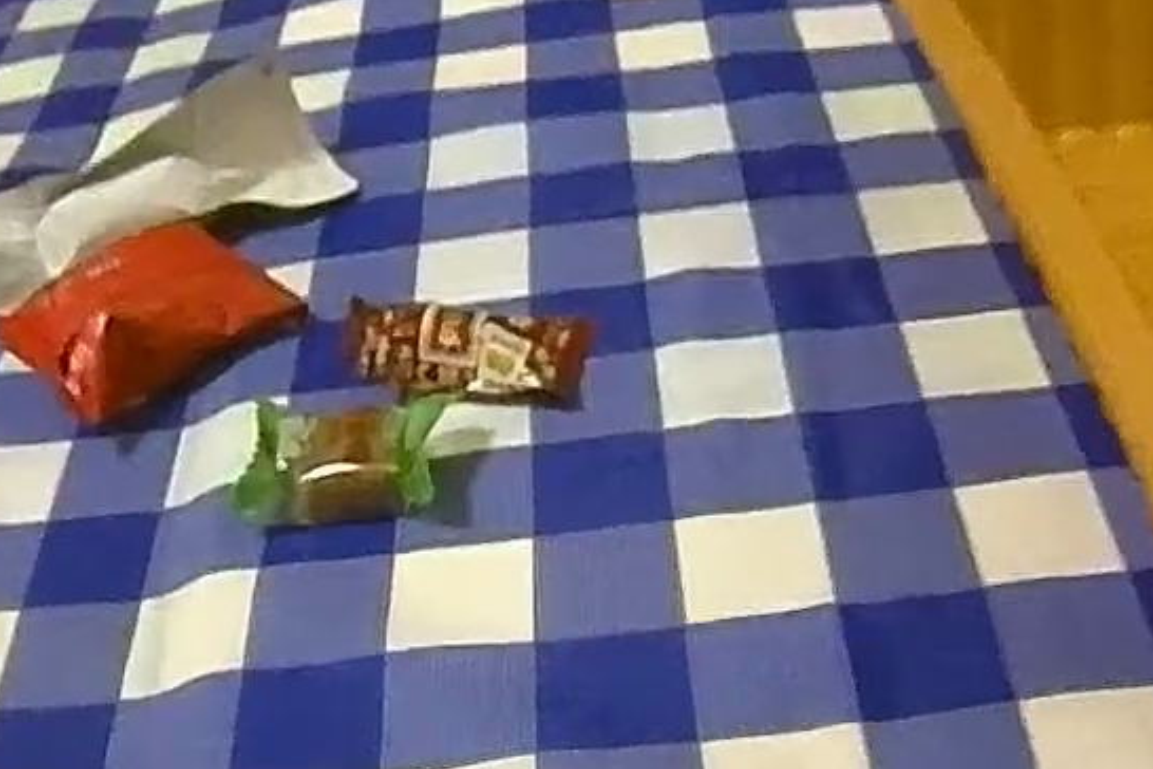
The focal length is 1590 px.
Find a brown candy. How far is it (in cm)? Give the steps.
Location: (476, 349)
Edges: (344, 340), (585, 367)
Size in the image = √((585 - 344)² + (367 - 340)²) = 243 px
Real size ≈ 5.3 cm
Distance = focal length × real size / size in the image = 1590 × 5.3 / 243 = 34.7 cm
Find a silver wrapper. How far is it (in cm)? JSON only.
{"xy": [180, 159], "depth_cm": 40.3}
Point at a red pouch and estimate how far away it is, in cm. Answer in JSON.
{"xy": [148, 317], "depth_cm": 35.3}
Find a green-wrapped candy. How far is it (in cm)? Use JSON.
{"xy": [349, 455], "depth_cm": 31.1}
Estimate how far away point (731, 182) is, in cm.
39.0
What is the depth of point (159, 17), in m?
0.527
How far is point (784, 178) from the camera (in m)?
0.389
